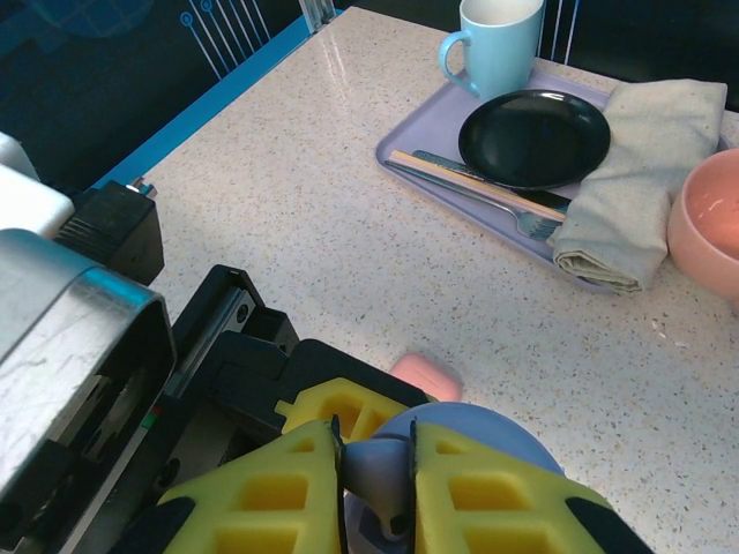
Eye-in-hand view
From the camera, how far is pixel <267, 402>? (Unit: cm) 11.0 cm.
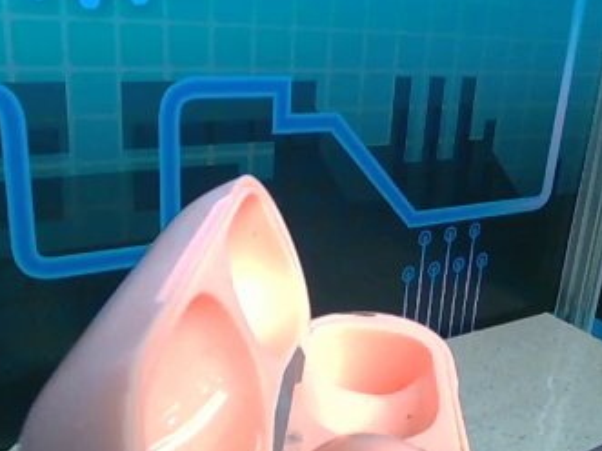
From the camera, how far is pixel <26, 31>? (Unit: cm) 50.9 cm.
